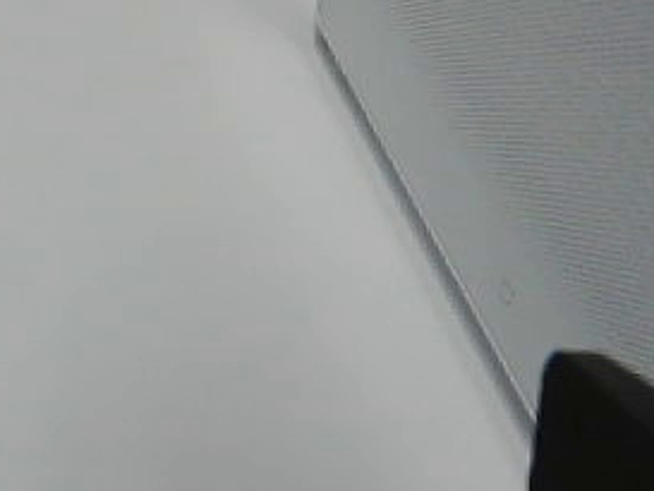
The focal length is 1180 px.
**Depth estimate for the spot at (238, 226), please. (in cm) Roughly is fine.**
roughly 47 centimetres

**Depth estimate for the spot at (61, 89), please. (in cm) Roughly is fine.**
roughly 50 centimetres

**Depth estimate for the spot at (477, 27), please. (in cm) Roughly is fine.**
roughly 42 centimetres

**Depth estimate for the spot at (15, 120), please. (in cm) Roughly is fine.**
roughly 48 centimetres

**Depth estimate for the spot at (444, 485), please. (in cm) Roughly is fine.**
roughly 42 centimetres

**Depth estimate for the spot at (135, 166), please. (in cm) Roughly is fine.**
roughly 48 centimetres

